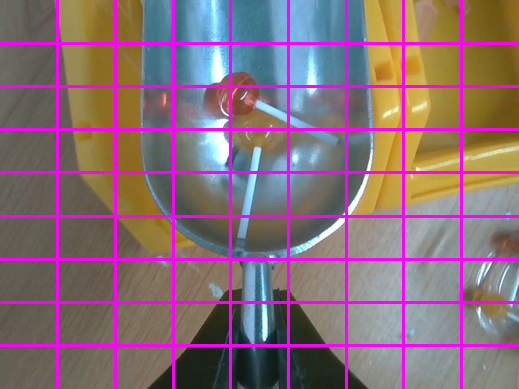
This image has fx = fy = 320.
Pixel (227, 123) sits 110 mm from the camera.
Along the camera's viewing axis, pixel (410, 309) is 194 mm out.
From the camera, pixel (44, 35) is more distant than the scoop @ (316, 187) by 94 mm.
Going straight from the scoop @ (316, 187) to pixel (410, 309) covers 140 mm.
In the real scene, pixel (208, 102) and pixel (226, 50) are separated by 19 mm, point to point.
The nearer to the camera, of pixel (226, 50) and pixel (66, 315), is pixel (226, 50).
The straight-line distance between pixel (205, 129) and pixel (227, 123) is 8 mm.
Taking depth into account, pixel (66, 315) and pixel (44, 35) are 175 mm apart.
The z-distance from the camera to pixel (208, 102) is 110 mm.
